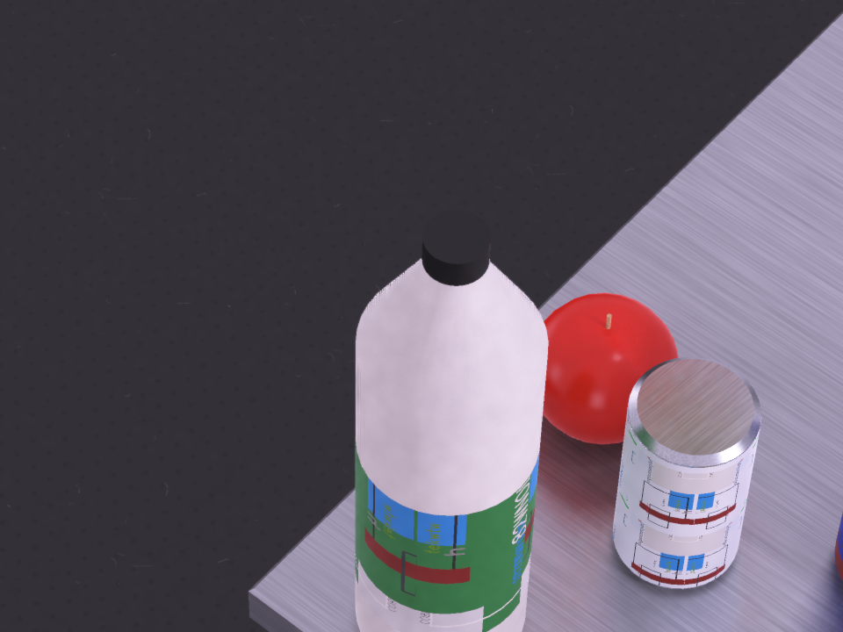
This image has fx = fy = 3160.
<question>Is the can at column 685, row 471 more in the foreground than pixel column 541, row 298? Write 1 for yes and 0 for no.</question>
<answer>1</answer>
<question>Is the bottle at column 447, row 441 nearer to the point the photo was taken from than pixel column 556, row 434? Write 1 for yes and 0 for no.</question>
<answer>1</answer>
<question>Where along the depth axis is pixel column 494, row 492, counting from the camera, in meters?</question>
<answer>1.47m.</answer>
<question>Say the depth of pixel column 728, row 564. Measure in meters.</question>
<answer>1.64m.</answer>
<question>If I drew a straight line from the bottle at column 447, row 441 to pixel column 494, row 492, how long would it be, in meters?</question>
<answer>0.06m.</answer>
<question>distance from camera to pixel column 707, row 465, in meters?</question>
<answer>1.54m.</answer>
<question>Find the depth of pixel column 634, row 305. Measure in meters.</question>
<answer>1.66m.</answer>
